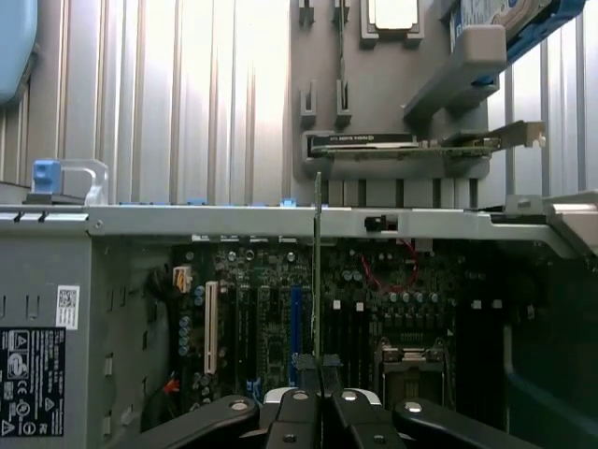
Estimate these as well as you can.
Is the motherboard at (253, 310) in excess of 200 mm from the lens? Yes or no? yes
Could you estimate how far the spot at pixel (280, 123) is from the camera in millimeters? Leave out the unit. 387
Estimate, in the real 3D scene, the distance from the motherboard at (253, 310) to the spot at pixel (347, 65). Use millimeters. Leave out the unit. 269
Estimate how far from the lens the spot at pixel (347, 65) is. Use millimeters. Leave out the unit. 385
